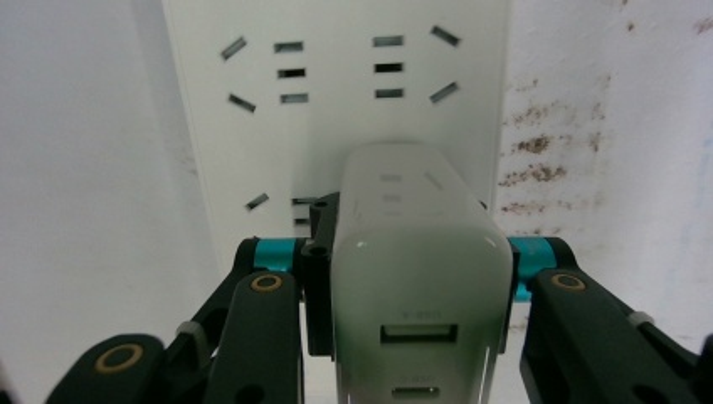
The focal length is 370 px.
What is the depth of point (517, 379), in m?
0.165
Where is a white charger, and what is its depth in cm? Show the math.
Pixel: (422, 256)
Edge pixels: (332, 273), (512, 273)
Apparent size = 512 − 332 = 180 px
Physical size ≈ 2.9 cm
Depth = focal length × physical size ÷ apparent size = 370 × 2.9 ÷ 180 = 6.0 cm
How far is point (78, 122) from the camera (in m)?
0.128
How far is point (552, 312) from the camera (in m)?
0.064
